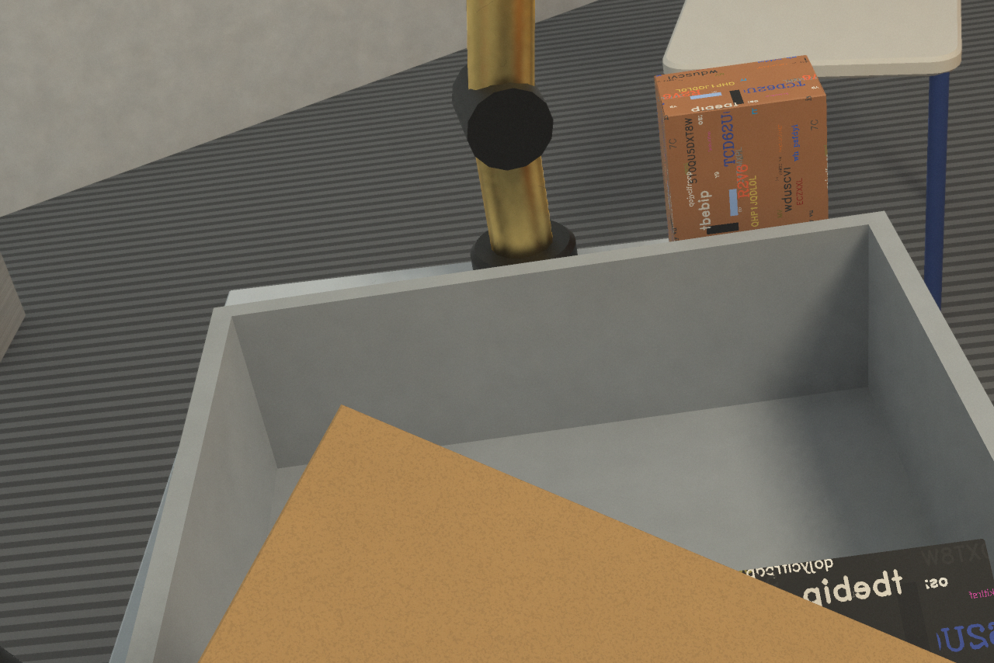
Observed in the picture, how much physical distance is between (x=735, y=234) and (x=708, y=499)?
0.15m

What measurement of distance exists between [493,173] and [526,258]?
0.229 feet

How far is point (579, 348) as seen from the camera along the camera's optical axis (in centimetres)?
84.4

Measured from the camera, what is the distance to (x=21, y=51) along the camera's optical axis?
2.96 m

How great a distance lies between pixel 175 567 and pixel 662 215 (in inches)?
82.87

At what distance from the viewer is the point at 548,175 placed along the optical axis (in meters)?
2.88

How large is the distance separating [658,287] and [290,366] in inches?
8.90

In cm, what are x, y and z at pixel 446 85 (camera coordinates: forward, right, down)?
(333.3, -12.2, -58.8)

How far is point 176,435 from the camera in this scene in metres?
2.30

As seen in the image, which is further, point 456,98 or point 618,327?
point 456,98

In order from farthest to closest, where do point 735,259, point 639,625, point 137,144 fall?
point 137,144 → point 735,259 → point 639,625

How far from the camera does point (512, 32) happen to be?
905mm

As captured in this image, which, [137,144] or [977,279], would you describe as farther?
[137,144]

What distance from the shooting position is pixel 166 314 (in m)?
2.63

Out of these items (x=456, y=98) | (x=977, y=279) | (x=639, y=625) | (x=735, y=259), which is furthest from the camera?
(x=977, y=279)

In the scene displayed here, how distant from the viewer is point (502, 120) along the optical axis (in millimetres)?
926

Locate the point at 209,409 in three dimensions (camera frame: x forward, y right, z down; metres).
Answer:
(0.746, -0.154, 0.042)

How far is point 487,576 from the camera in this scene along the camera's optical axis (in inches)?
18.18

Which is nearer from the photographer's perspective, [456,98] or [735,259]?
[735,259]

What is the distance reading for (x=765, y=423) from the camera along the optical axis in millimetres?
853

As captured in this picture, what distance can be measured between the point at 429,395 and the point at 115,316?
192.6cm

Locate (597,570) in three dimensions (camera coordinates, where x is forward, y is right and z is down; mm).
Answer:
(472, 34, 81)

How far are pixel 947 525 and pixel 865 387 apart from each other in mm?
160
